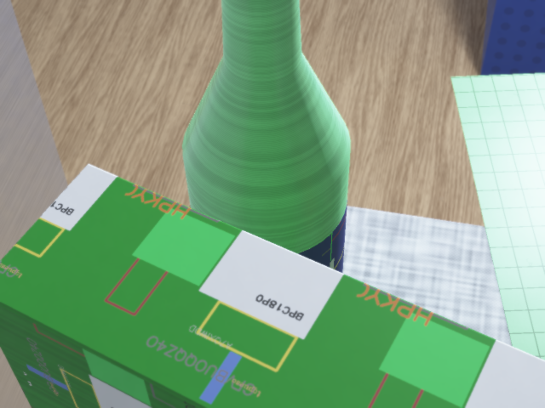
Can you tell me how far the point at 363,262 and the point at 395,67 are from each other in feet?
4.72

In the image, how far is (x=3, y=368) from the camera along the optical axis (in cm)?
62.4

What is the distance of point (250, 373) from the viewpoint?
0.712ft

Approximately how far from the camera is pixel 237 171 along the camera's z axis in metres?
0.37

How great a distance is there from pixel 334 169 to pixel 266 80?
5.6 cm

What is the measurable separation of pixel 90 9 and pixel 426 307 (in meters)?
1.73

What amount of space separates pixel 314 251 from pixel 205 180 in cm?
6.5

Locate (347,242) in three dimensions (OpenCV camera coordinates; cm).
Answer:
(5.0, 2.6, 59.8)

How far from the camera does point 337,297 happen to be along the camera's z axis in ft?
0.76

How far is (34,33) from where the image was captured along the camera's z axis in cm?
207.2

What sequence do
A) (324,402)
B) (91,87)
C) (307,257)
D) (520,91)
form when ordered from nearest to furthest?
(324,402) → (307,257) → (520,91) → (91,87)

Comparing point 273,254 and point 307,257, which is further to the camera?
point 307,257

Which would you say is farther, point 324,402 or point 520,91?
point 520,91

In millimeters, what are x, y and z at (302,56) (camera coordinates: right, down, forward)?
(12, -60, 365)

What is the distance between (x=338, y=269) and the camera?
0.45m

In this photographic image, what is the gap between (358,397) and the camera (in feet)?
0.70

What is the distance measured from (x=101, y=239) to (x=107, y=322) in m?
0.03

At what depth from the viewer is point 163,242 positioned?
0.24 meters

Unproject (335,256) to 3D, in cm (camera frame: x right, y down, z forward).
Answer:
(3.0, 2.6, 43.5)

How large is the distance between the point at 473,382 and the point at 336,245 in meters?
0.22

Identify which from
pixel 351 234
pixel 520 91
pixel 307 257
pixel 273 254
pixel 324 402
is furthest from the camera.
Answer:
pixel 520 91

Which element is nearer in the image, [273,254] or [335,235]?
[273,254]

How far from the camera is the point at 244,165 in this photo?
0.37 meters
